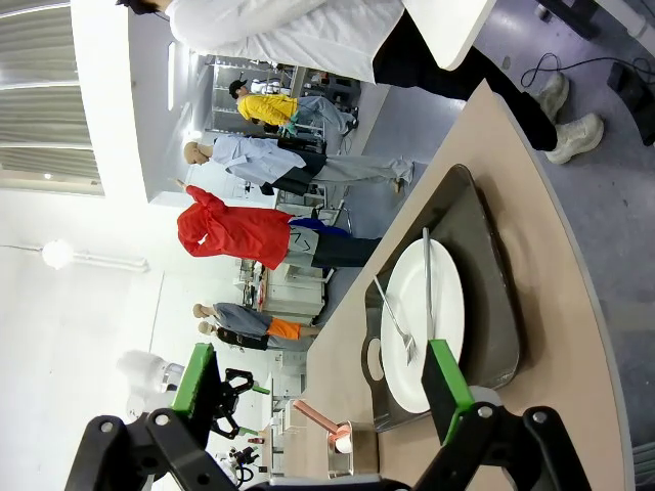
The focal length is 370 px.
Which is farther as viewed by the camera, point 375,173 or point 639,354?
point 375,173

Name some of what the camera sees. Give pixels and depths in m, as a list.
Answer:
- plate (420,327): 0.538 m

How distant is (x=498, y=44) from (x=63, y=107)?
4.390 meters

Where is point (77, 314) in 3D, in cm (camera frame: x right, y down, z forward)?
(-366.8, 90.5, 448.9)

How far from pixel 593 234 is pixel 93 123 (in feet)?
14.052

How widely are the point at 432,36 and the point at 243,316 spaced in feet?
13.077

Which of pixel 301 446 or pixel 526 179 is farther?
pixel 301 446

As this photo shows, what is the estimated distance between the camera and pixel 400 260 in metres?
0.610

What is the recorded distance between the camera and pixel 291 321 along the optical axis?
468.8cm

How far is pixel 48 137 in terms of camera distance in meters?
3.617

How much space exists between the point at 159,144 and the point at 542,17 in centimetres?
417.8

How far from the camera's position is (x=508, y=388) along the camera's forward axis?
34.7 cm

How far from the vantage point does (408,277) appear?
59.4cm

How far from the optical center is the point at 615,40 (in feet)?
2.884

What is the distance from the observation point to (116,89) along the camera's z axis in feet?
9.713

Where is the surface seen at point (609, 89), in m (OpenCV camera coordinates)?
(1.011, -0.587, 0.959)

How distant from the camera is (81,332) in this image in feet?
14.387

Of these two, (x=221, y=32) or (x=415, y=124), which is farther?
(x=415, y=124)
